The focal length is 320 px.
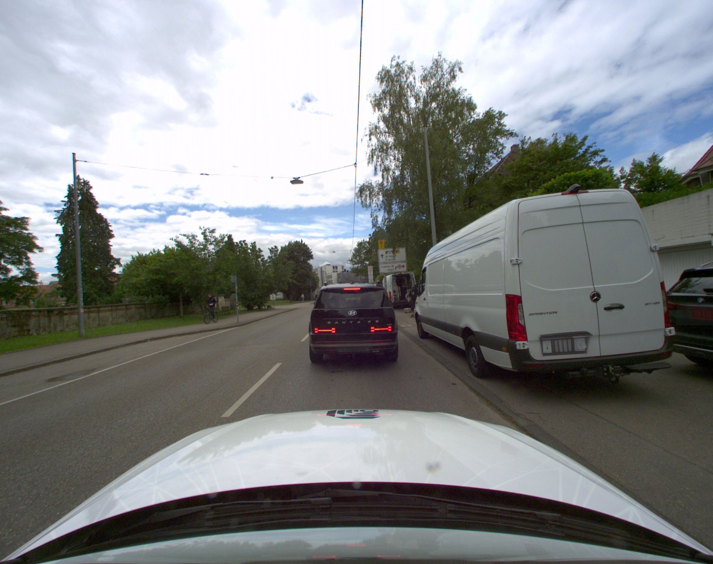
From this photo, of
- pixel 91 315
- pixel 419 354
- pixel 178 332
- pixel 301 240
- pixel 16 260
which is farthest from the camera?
pixel 301 240

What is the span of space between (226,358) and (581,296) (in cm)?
721

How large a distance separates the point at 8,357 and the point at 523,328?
14.3 metres

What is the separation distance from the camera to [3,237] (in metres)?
35.6

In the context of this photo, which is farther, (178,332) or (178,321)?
(178,321)

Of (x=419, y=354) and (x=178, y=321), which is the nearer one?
(x=419, y=354)

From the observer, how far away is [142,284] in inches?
940

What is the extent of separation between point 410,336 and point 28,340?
16.5m

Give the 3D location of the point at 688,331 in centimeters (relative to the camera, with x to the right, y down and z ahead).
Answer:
(462, 69, 452)

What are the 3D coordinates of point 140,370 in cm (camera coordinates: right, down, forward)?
(-502, 204, 721)

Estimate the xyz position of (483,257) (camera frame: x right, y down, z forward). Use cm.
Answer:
(190, -37, 483)

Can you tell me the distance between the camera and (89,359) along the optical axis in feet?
31.0

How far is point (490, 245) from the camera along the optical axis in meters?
4.63

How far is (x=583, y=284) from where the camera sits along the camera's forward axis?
3.98 metres

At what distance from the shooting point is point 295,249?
2328 inches

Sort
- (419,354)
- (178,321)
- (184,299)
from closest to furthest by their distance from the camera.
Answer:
1. (419,354)
2. (178,321)
3. (184,299)

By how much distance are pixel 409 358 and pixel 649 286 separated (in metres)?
4.18

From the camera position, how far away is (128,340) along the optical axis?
13000 mm

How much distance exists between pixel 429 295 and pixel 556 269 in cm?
409

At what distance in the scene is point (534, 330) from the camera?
399cm

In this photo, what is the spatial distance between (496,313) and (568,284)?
2.93ft

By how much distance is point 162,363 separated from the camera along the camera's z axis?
25.9 ft

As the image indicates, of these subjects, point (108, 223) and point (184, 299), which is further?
point (108, 223)
